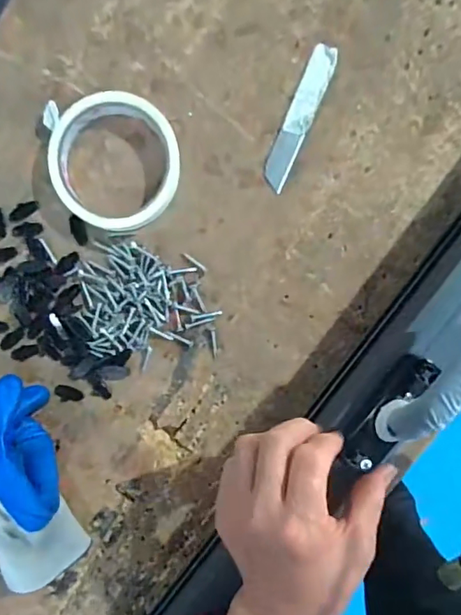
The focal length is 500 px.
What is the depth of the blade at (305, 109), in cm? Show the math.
Opposite edges: (330, 46), (269, 187)
Real span ≈ 11.5 cm
Apparent span = √((330 - 269)² + (187 - 46)²) = 154 px
Distance = focal length × real span / apparent span = 500 × 11.5 / 154 = 37.3 cm
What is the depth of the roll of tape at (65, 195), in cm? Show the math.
Opposite edges: (111, 90), (111, 237)
Real span ≈ 10.9 cm
Apparent span = 237 - 90 = 147 px
Distance = focal length × real span / apparent span = 500 × 10.9 / 147 = 37.1 cm
